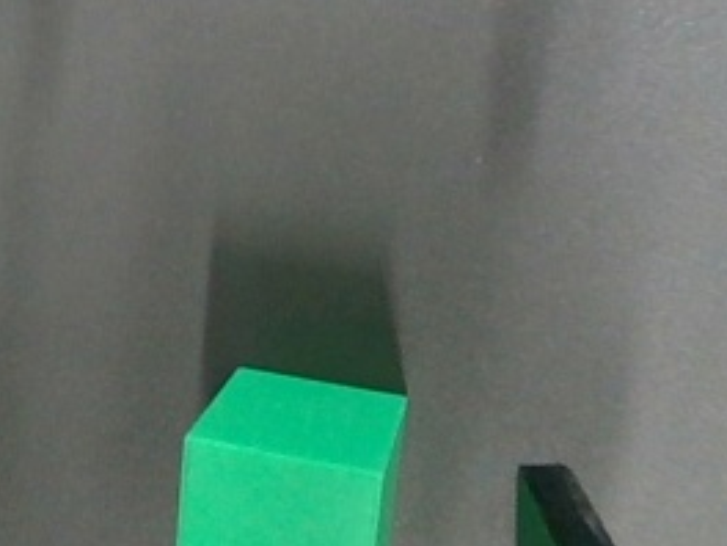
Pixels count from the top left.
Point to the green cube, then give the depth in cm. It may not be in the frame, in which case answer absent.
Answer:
(287, 514), 18.5cm
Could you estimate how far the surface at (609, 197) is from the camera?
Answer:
19.7cm
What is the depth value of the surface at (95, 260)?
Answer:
21.7cm
